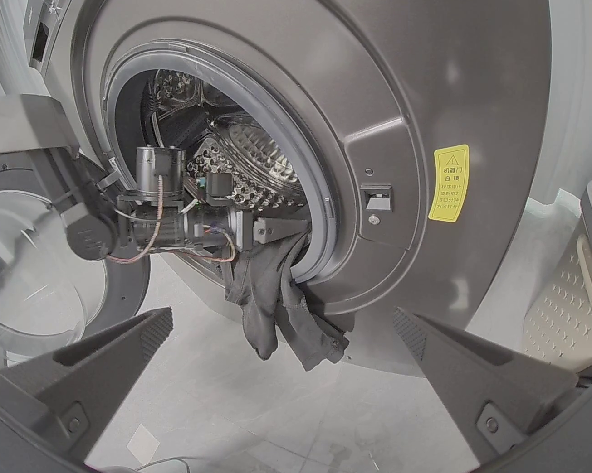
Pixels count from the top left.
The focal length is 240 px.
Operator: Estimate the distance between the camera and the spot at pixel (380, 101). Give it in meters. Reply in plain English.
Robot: 0.109 meters, roughly.
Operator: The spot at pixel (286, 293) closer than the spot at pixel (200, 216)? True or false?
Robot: False.
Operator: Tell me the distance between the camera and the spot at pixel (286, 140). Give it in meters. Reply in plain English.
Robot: Close to 0.150 meters.
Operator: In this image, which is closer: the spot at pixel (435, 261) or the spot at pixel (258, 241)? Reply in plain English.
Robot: The spot at pixel (435, 261), I think.
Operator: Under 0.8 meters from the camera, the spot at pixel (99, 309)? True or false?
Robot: True.
